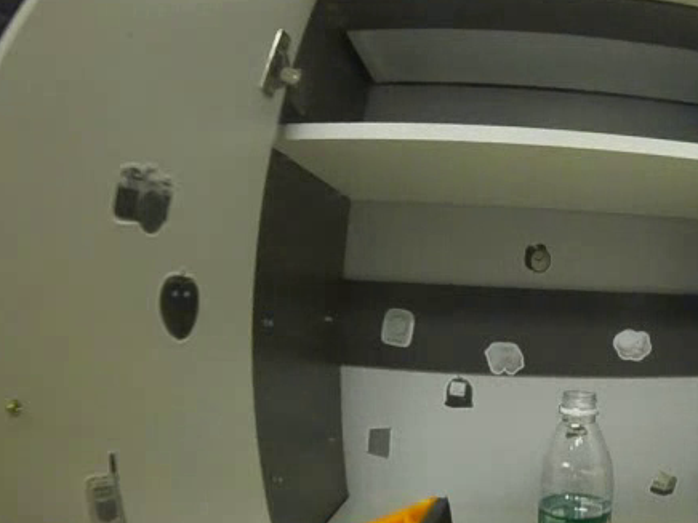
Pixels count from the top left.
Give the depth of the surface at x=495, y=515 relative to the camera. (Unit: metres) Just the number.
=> 0.543
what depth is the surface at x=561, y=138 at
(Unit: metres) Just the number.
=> 0.345
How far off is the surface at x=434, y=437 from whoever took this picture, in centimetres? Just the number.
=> 58.4
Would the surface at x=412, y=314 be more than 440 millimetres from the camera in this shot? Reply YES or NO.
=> YES
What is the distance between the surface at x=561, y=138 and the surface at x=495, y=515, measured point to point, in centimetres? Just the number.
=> 50.2
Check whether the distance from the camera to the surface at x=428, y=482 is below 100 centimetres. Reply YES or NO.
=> YES
